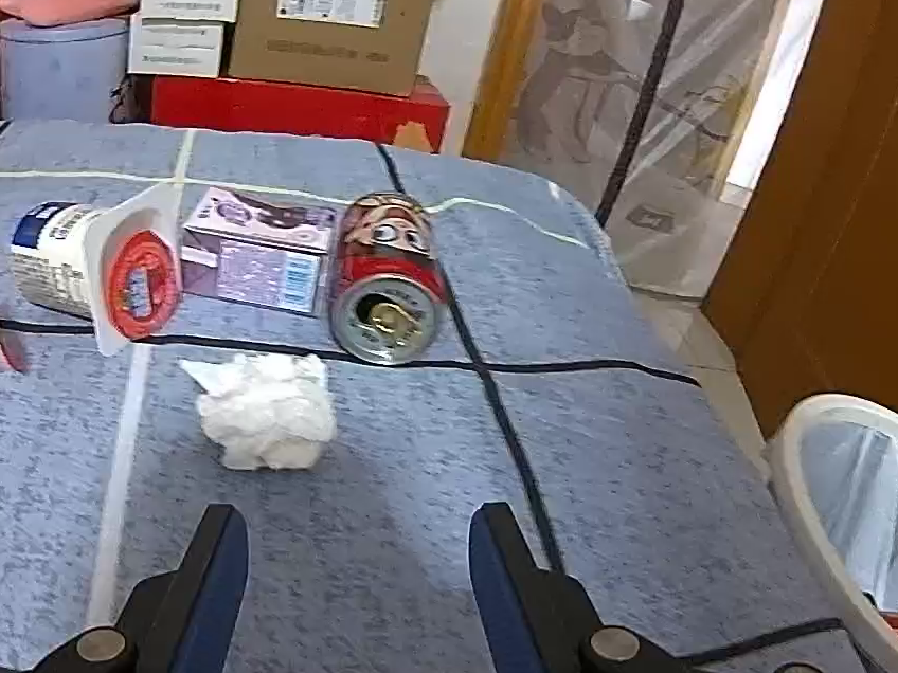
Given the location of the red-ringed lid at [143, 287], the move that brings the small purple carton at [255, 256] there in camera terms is 0.05 m left, 0.02 m down and 0.03 m back.
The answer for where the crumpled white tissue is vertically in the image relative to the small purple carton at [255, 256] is down.
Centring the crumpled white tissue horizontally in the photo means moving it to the right.
